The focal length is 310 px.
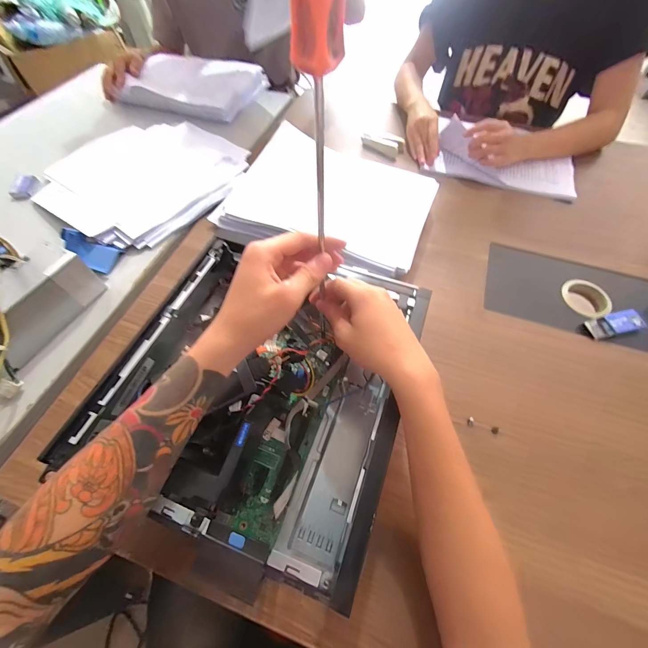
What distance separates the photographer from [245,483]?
1.105ft

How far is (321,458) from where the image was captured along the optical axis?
35.7cm

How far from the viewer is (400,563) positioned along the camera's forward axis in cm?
31.1

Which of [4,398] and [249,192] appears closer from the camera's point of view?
[4,398]

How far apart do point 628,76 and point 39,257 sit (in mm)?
1135

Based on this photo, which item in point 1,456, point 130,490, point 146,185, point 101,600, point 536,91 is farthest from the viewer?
point 101,600

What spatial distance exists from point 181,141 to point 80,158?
19.8cm

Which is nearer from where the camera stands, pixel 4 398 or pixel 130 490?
pixel 130 490

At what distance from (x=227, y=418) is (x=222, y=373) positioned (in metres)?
0.090

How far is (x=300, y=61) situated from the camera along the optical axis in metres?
0.166

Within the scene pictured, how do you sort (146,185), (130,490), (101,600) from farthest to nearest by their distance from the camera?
(101,600) → (146,185) → (130,490)

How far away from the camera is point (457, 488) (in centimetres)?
24.7

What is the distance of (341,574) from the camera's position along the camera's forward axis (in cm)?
23.3

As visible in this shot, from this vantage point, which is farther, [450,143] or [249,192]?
[450,143]

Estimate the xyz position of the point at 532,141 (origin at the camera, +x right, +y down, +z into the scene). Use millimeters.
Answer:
(414, -363, 618)

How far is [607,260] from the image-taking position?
0.539 meters

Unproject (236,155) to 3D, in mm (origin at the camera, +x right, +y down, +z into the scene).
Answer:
(-181, -349, 644)

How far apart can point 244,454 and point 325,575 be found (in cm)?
14.9

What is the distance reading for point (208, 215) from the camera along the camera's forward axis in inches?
21.73

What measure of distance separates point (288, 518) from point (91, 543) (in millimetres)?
180

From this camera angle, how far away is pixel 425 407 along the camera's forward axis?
0.837ft

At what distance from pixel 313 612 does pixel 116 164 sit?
2.600 ft

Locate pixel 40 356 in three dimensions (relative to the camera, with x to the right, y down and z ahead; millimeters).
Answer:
(-389, 44, 425)
